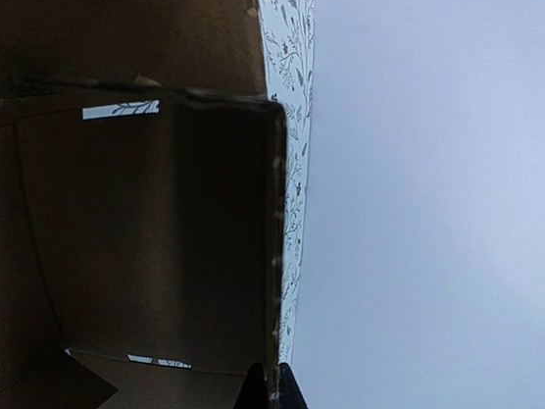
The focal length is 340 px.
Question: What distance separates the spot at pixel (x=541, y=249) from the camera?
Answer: around 37.4 centimeters

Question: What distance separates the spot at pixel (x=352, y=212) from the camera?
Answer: around 47.2 centimeters

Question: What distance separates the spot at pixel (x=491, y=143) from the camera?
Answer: around 39.0 centimeters

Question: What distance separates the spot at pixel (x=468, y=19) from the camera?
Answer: around 37.3 centimeters

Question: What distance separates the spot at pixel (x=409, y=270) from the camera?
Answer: around 45.1 centimeters

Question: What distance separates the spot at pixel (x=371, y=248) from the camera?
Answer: around 46.8 centimeters

